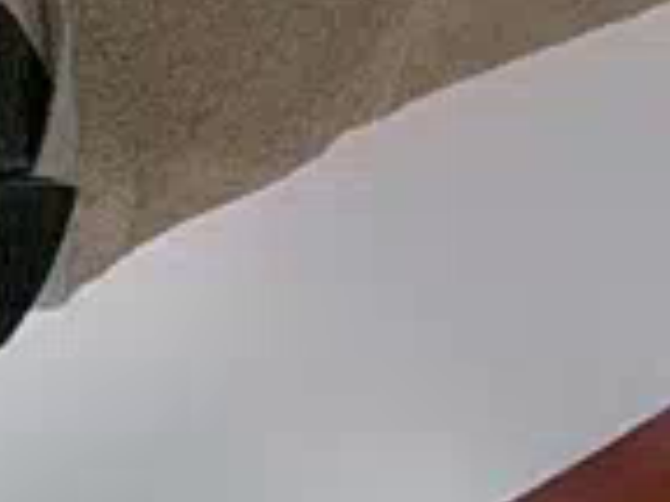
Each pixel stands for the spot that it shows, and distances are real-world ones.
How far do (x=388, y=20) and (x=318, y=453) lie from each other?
0.819ft

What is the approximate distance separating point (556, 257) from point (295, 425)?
5.34 inches

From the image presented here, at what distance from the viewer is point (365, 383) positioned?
0.452 m

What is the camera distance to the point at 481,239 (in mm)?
411

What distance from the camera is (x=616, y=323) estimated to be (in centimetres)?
48.8

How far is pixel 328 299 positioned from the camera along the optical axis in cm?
40.6

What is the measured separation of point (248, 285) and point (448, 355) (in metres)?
0.116

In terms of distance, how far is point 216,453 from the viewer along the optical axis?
448mm

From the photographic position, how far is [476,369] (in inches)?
18.65

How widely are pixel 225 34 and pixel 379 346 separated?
0.200 meters

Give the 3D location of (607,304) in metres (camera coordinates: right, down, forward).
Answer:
(0.130, 0.025, 0.475)

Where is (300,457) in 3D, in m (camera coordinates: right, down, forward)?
(-0.015, 0.093, 0.472)

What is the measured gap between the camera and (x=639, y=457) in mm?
2414

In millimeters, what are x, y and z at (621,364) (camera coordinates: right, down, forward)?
(147, 58, 513)

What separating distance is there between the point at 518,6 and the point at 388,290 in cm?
14.2

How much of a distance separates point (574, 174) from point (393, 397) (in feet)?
0.442

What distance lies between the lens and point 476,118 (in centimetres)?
36.6

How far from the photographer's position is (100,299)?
1.199 feet
